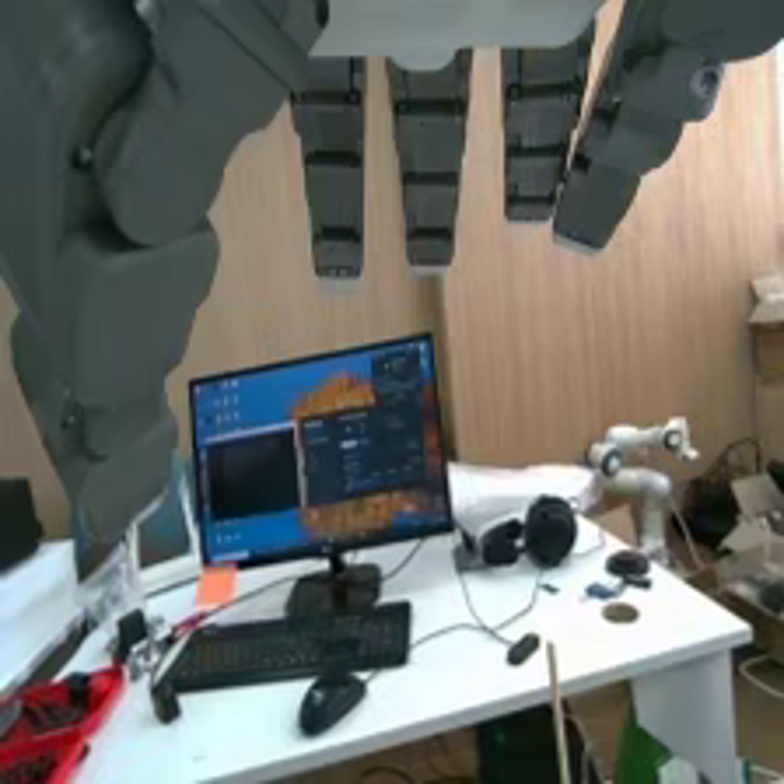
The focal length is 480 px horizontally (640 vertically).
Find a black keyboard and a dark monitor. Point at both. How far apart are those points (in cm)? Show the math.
Black keyboard: pixel (264, 652), depth ≈ 86.5 cm
Dark monitor: pixel (330, 456), depth ≈ 104.1 cm
Offset in the image plane ≈ 26.8 cm
Depth offset = 104.1 - 86.5 = 17.6 cm
Straight-line distance = √(offset in the image plane² + depth offset²) = √(26.8² + 17.6²) = 32.1 cm
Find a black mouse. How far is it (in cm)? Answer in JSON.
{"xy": [334, 694], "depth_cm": 69.9}
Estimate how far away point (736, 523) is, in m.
2.64
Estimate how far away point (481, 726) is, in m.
1.06
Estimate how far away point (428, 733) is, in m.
0.68
